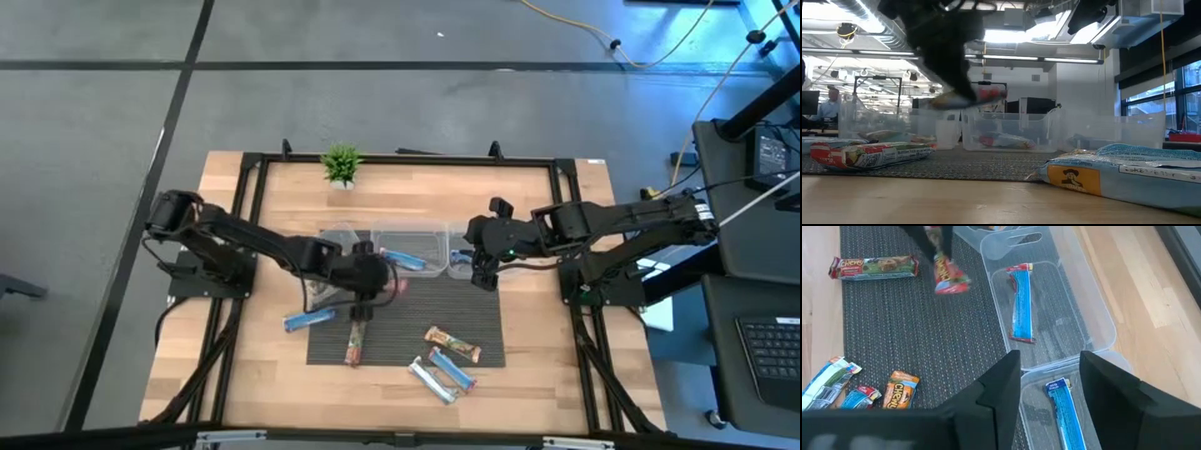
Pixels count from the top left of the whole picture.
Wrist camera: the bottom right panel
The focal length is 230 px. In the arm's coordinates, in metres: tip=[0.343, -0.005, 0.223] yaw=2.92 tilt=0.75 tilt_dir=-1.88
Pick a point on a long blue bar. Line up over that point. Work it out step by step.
Long blue bar: at (1023, 302)
Where the gripper would land: (1018, 398)
Error right in the image ≈ 0.003 m
Error up in the image ≈ 0.138 m
Image right, in the arm's axes = (cos(yaw), sin(yaw)) = (cos(2.92), sin(2.92)) = (-0.976, 0.220)
Image up, in the arm's axes = (-sin(yaw), cos(yaw)) = (-0.220, -0.976)
Move = error right * image right + error up * image up = 0.003 * (-0.976, 0.220) + 0.138 * (-0.220, -0.976) = (-0.033, -0.134) m
New position = tip + move = (0.343, -0.005) + (-0.033, -0.134) = (0.310, -0.139) m
Distance to move = sqrt((-0.033)^2 + (-0.134)^2) = 0.138 m
Lined up already (within 0.02 m)? 0.138 >= 0.02, so no
